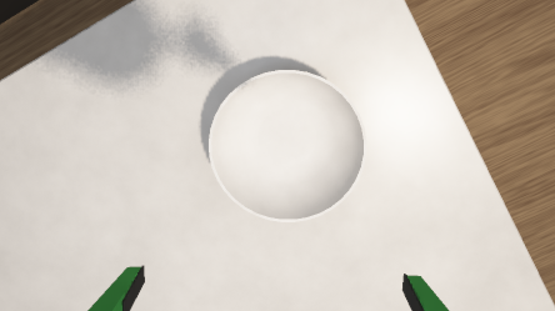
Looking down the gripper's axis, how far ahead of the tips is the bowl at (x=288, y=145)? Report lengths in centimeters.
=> 27.7 centimeters
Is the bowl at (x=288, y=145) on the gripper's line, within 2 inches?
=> yes
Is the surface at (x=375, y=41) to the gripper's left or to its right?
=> right
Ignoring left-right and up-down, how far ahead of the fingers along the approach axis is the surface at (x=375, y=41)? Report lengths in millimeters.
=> 281 millimeters
